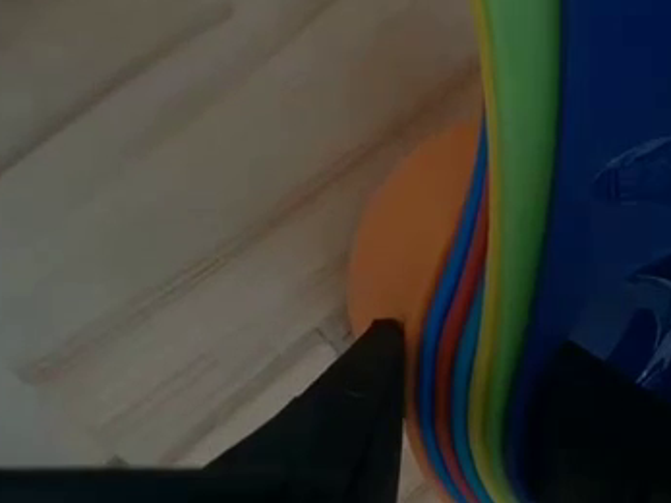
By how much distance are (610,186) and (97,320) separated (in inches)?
3.99

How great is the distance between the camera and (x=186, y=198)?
130 mm

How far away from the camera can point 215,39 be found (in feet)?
0.405

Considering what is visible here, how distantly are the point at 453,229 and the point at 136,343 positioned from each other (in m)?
0.073

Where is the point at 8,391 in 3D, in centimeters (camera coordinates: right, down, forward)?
(-6.4, 2.8, 13.2)

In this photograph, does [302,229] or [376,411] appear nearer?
[376,411]

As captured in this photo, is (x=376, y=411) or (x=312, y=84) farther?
(x=312, y=84)

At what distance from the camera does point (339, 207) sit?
5.51 inches

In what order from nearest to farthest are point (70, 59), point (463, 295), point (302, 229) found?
point (463, 295) → point (70, 59) → point (302, 229)

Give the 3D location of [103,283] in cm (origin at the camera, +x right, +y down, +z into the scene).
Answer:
(-4.6, 0.6, 13.1)

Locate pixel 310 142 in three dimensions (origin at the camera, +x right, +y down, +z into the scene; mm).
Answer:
(-5, -23, 134)

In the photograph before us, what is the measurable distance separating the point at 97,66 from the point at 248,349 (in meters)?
0.065

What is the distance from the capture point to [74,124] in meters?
0.121

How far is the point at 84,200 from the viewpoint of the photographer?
0.125m

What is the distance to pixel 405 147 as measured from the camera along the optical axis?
14.0 centimetres

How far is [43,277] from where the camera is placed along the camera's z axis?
0.127 meters

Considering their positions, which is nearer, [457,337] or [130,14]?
[457,337]

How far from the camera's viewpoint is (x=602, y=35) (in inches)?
3.03

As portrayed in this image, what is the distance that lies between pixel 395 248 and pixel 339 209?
0.80 inches

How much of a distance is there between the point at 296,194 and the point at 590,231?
0.225ft

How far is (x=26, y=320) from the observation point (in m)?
0.129

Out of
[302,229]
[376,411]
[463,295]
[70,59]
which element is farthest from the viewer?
[302,229]
